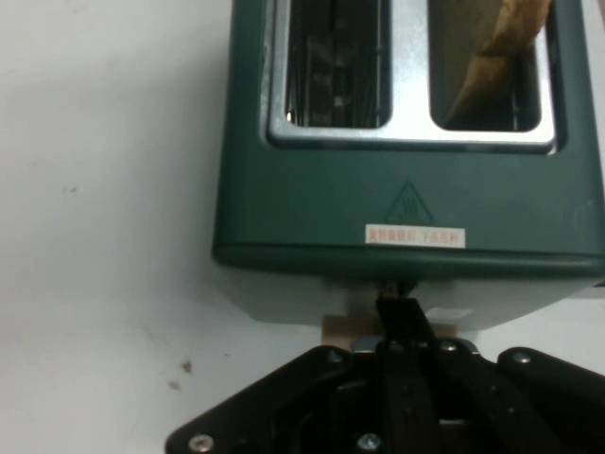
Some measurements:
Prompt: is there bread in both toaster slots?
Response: No, only the right slot has bread in it.

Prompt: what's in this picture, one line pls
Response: A black gripper at the end of a green toaster that has bread in one of its two slots.

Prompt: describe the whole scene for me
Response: A dark green two-slot toaster with a silver top plate sits on a white surface, with bread sticking out of the right slot. A black gripper reaches in from the bottom, up against the end of the toaster. There are a few small brown specks on the surface to the left.

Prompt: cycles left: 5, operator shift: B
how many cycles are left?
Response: 5 cycles

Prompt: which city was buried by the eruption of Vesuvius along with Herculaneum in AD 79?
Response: Pompeii was buried along with Herculaneum.

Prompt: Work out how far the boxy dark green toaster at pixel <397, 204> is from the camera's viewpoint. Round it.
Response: The camera is 0.18 m from the boxy dark green toaster at pixel <397, 204>.

